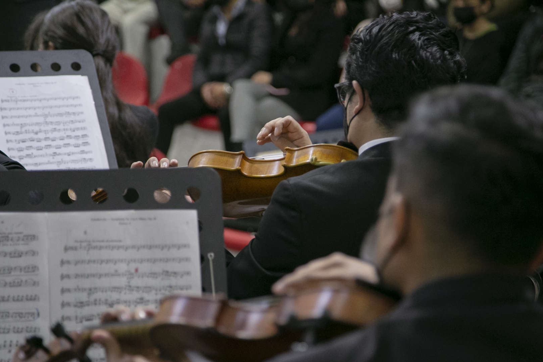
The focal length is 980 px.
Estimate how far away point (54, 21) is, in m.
2.48
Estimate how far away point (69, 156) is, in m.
2.19
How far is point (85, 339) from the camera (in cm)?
142.9
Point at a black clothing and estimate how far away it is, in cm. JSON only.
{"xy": [312, 221], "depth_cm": 175.5}
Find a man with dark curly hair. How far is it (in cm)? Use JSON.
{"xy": [369, 130], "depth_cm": 188.7}
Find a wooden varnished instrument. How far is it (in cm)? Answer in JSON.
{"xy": [220, 331], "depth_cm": 134.5}
